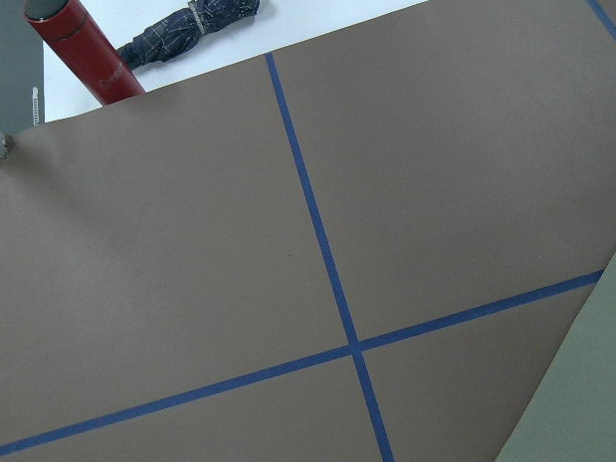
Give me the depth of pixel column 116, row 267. 52.9 centimetres or so.
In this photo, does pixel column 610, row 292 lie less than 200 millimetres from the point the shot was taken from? no
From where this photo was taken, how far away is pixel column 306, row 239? That's 50.6 centimetres.
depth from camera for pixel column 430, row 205 50.0 centimetres or so.
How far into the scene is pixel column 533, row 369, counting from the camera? 42.2 centimetres.
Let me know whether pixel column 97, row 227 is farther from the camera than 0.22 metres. yes
